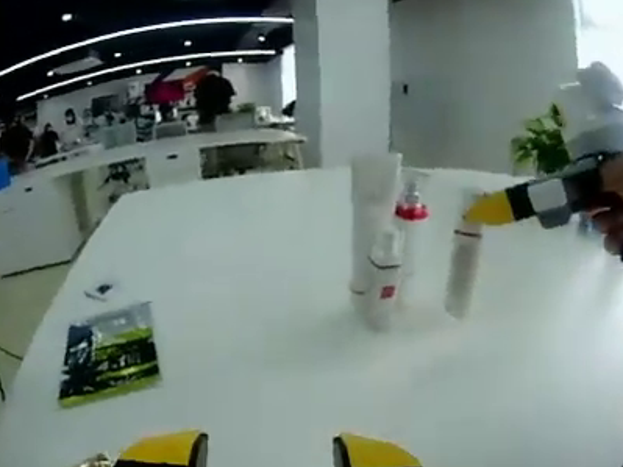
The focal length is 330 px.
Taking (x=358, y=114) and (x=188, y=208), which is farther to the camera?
(x=358, y=114)

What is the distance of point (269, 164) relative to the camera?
340.6cm

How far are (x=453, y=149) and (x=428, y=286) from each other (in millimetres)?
2853

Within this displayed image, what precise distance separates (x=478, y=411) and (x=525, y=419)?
0.179 feet

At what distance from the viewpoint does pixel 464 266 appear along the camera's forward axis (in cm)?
27.6

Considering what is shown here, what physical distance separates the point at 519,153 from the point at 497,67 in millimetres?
1926

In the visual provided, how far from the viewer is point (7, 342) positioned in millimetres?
1251

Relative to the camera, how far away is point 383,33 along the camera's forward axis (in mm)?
2511

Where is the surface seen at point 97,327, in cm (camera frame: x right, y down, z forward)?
(-27.3, 11.3, 34.5)

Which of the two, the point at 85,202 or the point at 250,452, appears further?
the point at 85,202

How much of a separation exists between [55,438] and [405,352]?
0.369 m

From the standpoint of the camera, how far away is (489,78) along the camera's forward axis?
2335 mm

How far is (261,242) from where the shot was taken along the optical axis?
23.15 inches

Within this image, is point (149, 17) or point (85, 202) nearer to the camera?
point (85, 202)

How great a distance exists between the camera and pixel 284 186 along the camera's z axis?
975mm

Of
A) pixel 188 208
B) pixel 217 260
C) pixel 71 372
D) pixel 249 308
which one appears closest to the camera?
pixel 71 372

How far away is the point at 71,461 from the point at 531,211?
16.99 inches

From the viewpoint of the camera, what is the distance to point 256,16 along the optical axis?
13.970 feet

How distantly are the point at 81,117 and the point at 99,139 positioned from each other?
1.381m

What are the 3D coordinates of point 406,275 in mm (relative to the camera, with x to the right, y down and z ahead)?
(115, 48, 382)

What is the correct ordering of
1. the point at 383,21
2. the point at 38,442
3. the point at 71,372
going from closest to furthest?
the point at 38,442 < the point at 71,372 < the point at 383,21

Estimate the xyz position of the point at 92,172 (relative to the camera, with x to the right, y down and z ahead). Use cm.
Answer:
(-215.3, -70.2, 276.1)

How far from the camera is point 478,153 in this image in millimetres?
2624
